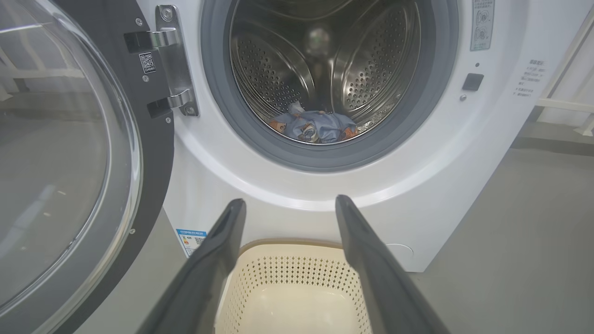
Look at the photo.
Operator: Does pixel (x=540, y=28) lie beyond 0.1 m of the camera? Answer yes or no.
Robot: Yes
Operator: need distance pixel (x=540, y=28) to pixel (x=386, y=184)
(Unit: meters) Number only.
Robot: 0.267
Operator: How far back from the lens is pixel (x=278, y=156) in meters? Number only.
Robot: 0.369
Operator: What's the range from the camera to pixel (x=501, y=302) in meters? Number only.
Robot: 0.472
